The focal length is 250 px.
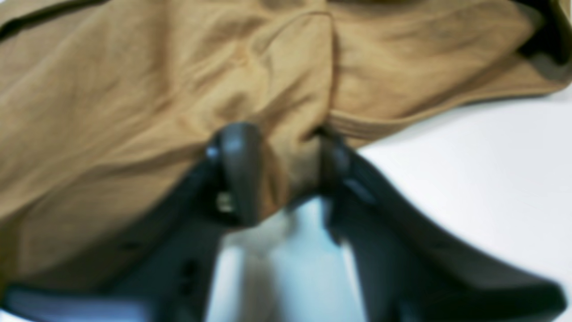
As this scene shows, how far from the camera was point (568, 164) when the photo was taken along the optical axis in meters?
0.107

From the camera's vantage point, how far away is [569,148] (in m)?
0.109
